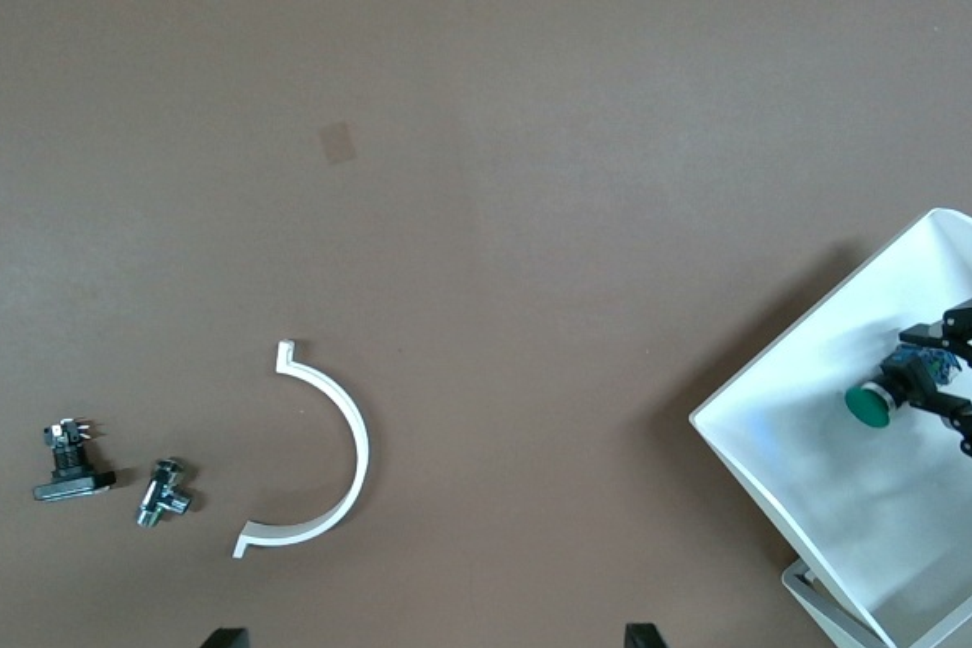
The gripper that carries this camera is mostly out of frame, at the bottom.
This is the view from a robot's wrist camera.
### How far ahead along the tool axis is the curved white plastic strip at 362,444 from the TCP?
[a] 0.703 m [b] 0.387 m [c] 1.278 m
b

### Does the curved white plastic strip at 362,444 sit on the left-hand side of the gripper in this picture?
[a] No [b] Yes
b

